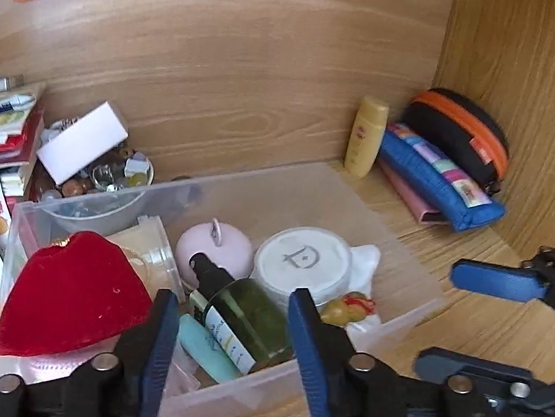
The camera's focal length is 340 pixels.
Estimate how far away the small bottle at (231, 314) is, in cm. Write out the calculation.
Actual span ≈ 3.7 cm
Endpoints: (210, 332), (262, 290)
Span in the image = √((262 - 210)² + (332 - 290)²) = 67 px
Distance = focal length × actual span / span in the image = 340 × 3.7 / 67 = 18.8 cm
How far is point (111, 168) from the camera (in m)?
0.271
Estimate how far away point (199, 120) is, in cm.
34.3
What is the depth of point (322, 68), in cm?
35.4
